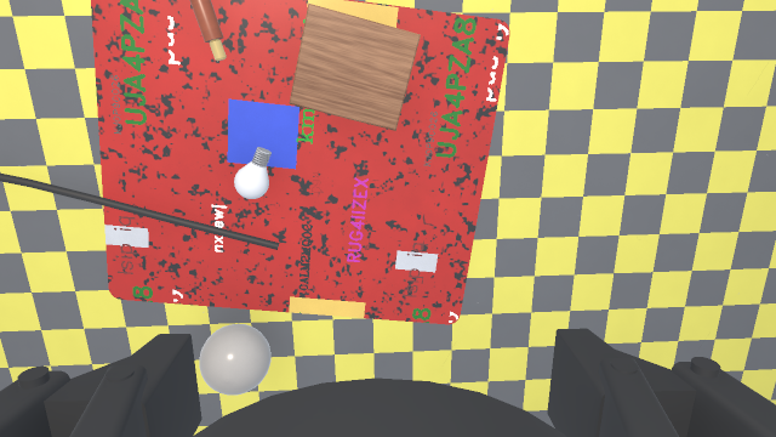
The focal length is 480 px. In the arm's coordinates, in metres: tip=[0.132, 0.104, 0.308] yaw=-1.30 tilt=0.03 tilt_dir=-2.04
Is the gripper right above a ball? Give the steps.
Ball: at (234, 359)
Spot straight below the gripper: (365, 153)
Gap right in the picture ≈ -0.103 m
Gap up in the picture ≈ -0.152 m
Picture right, in the arm's axes = (cos(yaw), sin(yaw)) = (cos(-1.30), sin(-1.30)) = (0.267, -0.964)
Picture up, in the arm's axes = (-sin(yaw), cos(yaw)) = (0.964, 0.267)
Move = gap right · picture right + gap up · picture up = -0.103 · (0.267, -0.964) + (-0.152) · (0.964, 0.267) = (-0.174, 0.059) m
Target = tip + move = (0.132, 0.104) + (-0.174, 0.059) = (-0.042, 0.163) m
Distance to move = √((-0.174)² + 0.059²) = 0.184 m
Lined up (within 0.02 m)? 0.184 ≥ 0.02, so no
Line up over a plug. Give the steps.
Plug: at (209, 27)
Spot straight below the gripper: (365, 153)
Gap right in the picture ≈ -0.109 m
Gap up in the picture ≈ 0.091 m
Picture right, in the arm's axes = (cos(yaw), sin(yaw)) = (cos(-1.30), sin(-1.30)) = (0.267, -0.964)
Picture up, in the arm's axes = (-sin(yaw), cos(yaw)) = (0.964, 0.267)
Move = gap right · picture right + gap up · picture up = -0.109 · (0.267, -0.964) + 0.091 · (0.964, 0.267) = (0.059, 0.129) m
Target = tip + move = (0.132, 0.104) + (0.059, 0.129) = (0.191, 0.233) m
Distance to move = √(0.059² + 0.129²) = 0.142 m
Lined up before the move (within 0.02 m)? 0.142 ≥ 0.02, so no
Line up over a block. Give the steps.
Block: at (353, 67)
Spot straight below the gripper: (365, 153)
Gap right in the picture ≈ -0.008 m
Gap up in the picture ≈ 0.065 m
Picture right, in the arm's axes = (cos(yaw), sin(yaw)) = (cos(-1.30), sin(-1.30)) = (0.267, -0.964)
Picture up, in the arm's axes = (-sin(yaw), cos(yaw)) = (0.964, 0.267)
Move = gap right · picture right + gap up · picture up = -0.008 · (0.267, -0.964) + 0.065 · (0.964, 0.267) = (0.061, 0.025) m
Target = tip + move = (0.132, 0.104) + (0.061, 0.025) = (0.193, 0.129) m
Distance to move = √(0.061² + 0.025²) = 0.066 m
Lined up before the move (within 0.02 m)? 0.066 ≥ 0.02, so no
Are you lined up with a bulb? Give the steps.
Bulb: at (254, 176)
Spot straight below the gripper: (365, 153)
Gap right in the picture ≈ -0.084 m
Gap up in the picture ≈ -0.013 m
Picture right, in the arm's axes = (cos(yaw), sin(yaw)) = (cos(-1.30), sin(-1.30)) = (0.267, -0.964)
Picture up, in the arm's axes = (-sin(yaw), cos(yaw)) = (0.964, 0.267)
Move = gap right · picture right + gap up · picture up = -0.084 · (0.267, -0.964) + (-0.013) · (0.964, 0.267) = (-0.035, 0.078) m
Target = tip + move = (0.132, 0.104) + (-0.035, 0.078) = (0.097, 0.182) m
Distance to move = √((-0.035)² + 0.078²) = 0.085 m
Lined up (within 0.02 m)? 0.085 ≥ 0.02, so no
